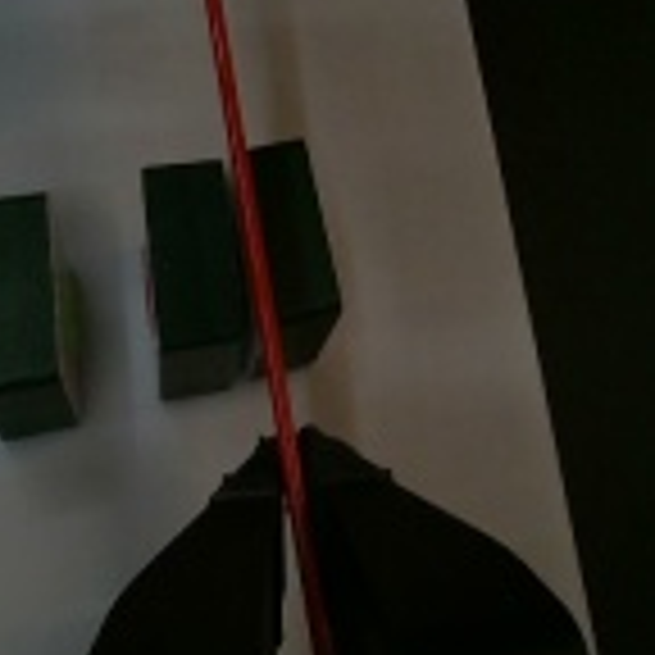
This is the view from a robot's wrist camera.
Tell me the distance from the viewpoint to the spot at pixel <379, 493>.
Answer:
Approximately 0.110 metres
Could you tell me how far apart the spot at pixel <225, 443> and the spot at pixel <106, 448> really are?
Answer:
Approximately 0.031 metres
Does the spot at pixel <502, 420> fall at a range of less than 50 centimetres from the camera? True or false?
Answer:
True
